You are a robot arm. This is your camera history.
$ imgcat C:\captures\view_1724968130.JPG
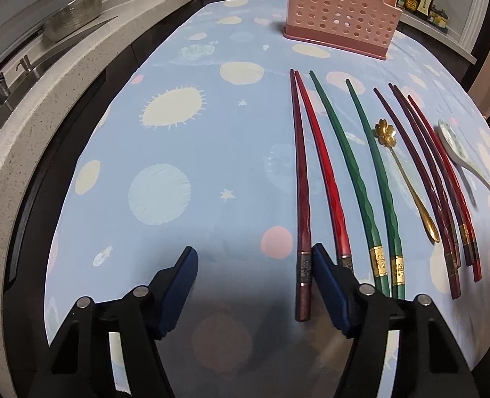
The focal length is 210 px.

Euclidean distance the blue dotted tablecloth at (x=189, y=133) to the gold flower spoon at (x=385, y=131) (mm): 174
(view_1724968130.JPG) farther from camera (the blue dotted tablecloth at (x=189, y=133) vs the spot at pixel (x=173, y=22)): spot at pixel (x=173, y=22)
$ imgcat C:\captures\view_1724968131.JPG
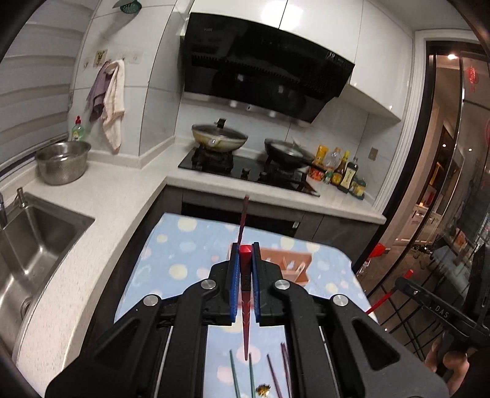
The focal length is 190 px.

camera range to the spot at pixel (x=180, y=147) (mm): 1151
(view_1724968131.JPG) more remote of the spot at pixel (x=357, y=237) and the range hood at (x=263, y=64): spot at pixel (x=357, y=237)
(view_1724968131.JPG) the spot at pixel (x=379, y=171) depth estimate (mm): 1095
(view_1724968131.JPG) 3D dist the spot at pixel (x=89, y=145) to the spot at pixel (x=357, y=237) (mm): 1516
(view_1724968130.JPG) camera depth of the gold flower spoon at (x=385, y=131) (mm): 157
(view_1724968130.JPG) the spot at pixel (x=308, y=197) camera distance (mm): 136
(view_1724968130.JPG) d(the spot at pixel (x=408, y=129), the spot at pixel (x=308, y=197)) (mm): 153
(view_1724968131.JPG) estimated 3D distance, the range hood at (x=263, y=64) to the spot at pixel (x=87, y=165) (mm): 976
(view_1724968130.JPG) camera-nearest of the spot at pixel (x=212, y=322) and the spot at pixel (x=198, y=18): spot at pixel (x=212, y=322)
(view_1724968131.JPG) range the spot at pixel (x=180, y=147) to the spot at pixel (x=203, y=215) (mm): 550
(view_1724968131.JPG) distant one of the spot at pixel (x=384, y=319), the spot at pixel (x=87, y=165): spot at pixel (x=384, y=319)
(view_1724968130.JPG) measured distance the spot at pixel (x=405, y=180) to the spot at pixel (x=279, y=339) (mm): 154
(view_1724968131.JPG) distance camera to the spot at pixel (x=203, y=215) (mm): 867
